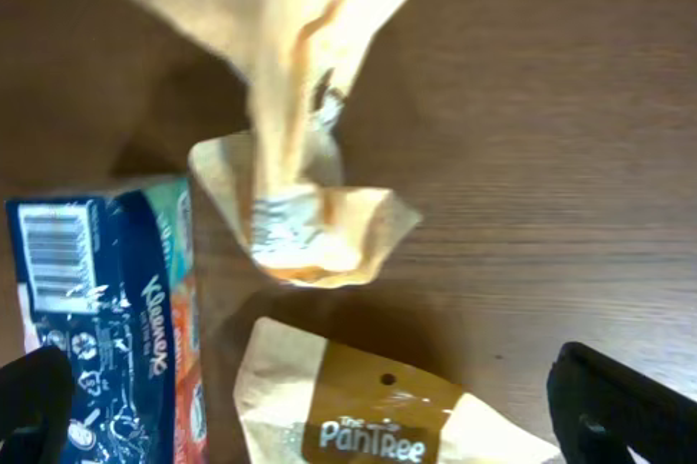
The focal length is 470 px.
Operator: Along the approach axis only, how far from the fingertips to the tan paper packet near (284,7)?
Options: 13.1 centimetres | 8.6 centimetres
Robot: 13.1 centimetres
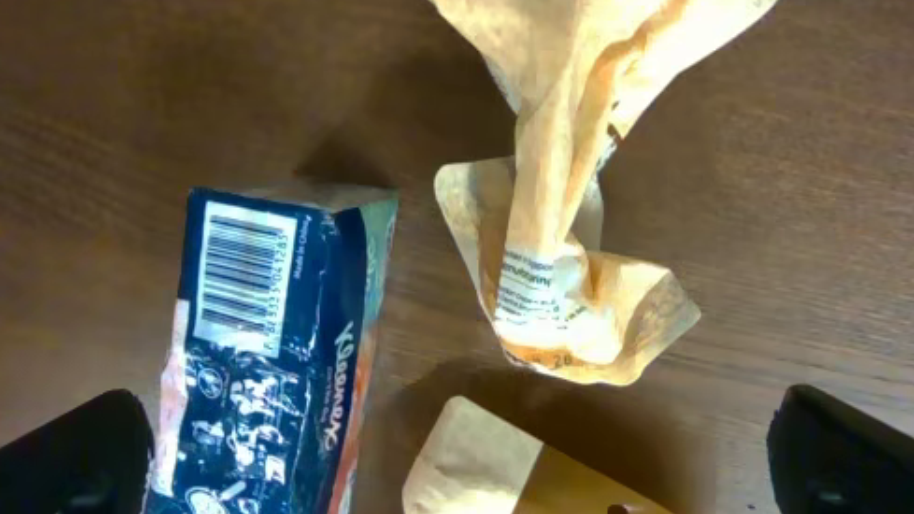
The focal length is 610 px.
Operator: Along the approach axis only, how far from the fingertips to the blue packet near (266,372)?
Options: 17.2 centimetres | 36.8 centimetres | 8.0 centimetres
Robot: 8.0 centimetres
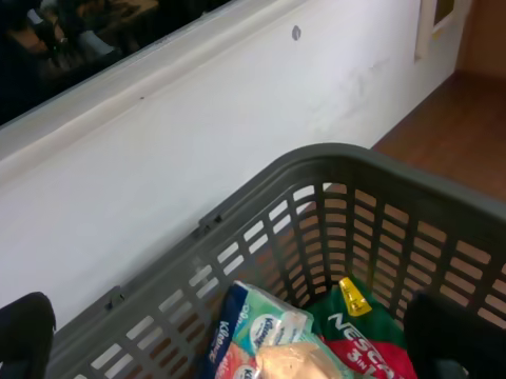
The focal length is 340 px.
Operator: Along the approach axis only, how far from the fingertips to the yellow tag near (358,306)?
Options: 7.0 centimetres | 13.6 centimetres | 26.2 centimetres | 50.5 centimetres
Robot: 26.2 centimetres
